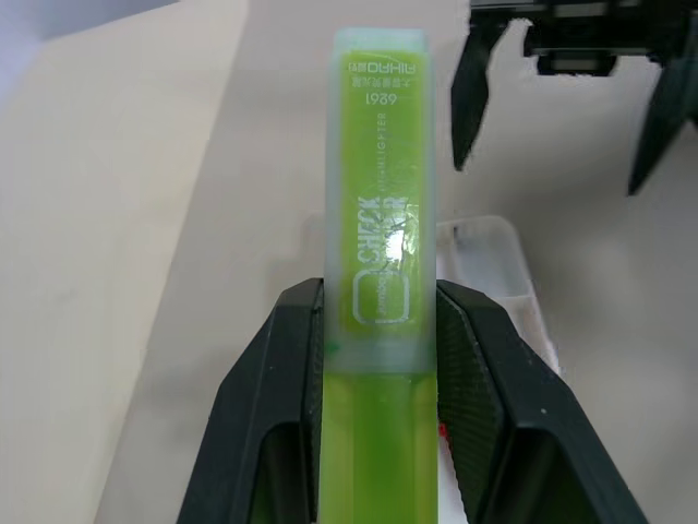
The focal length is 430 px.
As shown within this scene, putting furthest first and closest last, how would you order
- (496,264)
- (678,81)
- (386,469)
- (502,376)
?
(496,264), (678,81), (386,469), (502,376)

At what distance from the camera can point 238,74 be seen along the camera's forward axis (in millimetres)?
456

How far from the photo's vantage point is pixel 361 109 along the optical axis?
0.321 feet

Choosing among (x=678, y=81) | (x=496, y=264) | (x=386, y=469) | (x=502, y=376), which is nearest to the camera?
(x=502, y=376)

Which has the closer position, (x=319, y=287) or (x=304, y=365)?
(x=304, y=365)

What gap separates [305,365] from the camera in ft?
0.218

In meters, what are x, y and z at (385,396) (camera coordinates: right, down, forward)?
(0.008, 0.028, 0.091)

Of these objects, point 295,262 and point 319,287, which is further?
point 295,262

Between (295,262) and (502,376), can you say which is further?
(295,262)

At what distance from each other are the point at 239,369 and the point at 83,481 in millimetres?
273

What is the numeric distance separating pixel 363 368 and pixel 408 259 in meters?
0.025

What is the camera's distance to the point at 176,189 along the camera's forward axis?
386mm

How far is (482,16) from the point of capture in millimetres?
192

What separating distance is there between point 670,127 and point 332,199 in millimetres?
142

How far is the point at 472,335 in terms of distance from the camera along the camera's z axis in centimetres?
7.3

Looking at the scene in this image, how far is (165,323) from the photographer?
0.315 m

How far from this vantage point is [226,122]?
419mm

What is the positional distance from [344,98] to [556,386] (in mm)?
73

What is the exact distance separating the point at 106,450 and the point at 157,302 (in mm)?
105

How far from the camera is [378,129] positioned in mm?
98

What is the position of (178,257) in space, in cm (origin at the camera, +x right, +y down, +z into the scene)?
(-13.6, -0.5, 34.3)

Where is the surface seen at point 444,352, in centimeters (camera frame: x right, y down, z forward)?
(2.0, 1.8, 8.8)

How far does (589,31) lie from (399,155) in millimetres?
154
